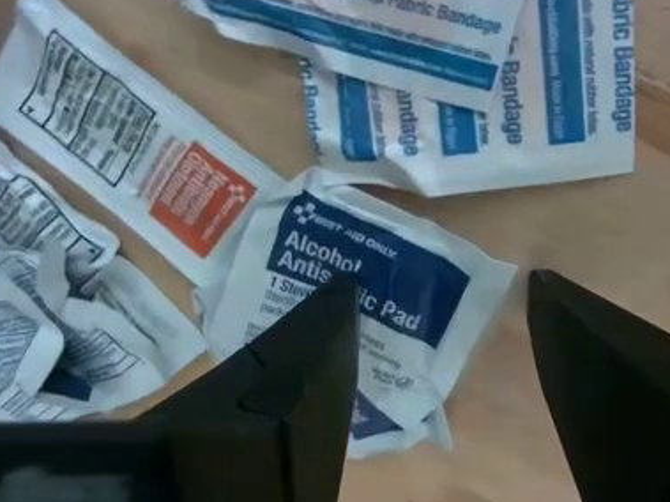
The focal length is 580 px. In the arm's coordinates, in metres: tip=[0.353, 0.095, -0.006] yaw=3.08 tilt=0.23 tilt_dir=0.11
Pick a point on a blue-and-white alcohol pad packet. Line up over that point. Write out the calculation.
Blue-and-white alcohol pad packet: pixel (389, 271)
Going straight down, the gripper lands at: (464, 294)
Error right in the image ≈ -0.014 m
Error up in the image ≈ 0.005 m
Image right, in the arm's axes = (cos(yaw), sin(yaw)) = (cos(3.08), sin(3.08)) = (-0.998, 0.062)
Image up, in the arm's axes = (-sin(yaw), cos(yaw)) = (-0.062, -0.998)
Move = error right × image right + error up × image up = -0.014 × (-0.998, 0.062) + 0.005 × (-0.062, -0.998) = (0.014, -0.006) m
Target = tip + move = (0.353, 0.095) + (0.014, -0.006) = (0.367, 0.089) m
Length of the move = √(0.014² + (-0.006)²) = 0.015 m
Lined up before moving (within 0.02 m)? 0.015 < 0.02, so yes
